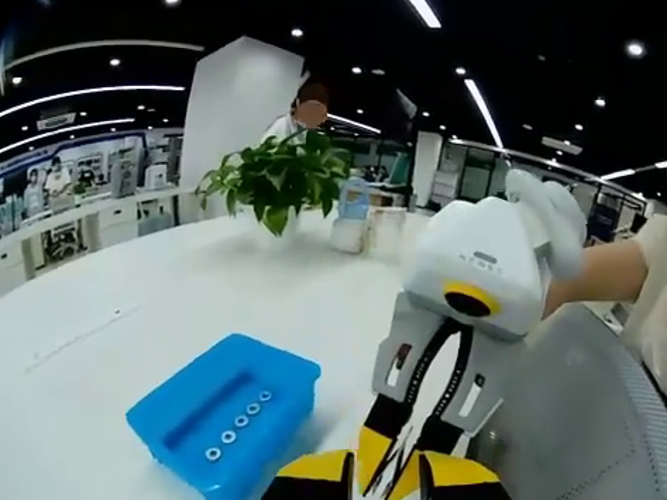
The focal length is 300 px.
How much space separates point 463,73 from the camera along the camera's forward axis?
10.150 ft

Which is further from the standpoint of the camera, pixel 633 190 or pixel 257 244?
pixel 633 190

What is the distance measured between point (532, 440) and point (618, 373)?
0.357 feet

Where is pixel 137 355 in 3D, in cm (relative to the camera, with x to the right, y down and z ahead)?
(-28.8, 12.9, 33.9)

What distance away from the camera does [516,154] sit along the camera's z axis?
14.756ft

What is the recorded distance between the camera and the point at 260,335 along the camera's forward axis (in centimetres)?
41.4

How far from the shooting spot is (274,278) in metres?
0.62

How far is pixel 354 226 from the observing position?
2.645 ft

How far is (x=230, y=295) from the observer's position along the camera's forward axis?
539mm

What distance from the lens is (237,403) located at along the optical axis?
0.903ft

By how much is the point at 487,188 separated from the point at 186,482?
5748 mm

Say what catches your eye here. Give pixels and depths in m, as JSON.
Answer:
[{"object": "container", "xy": [258, 457], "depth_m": 0.188}]

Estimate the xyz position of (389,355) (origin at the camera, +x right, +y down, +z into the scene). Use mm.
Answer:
(32, 62, 164)

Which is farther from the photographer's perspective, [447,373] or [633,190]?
[633,190]

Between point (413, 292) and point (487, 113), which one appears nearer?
point (413, 292)

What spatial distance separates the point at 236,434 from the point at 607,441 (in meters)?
0.32

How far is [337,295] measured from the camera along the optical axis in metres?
0.56

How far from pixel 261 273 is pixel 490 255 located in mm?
582
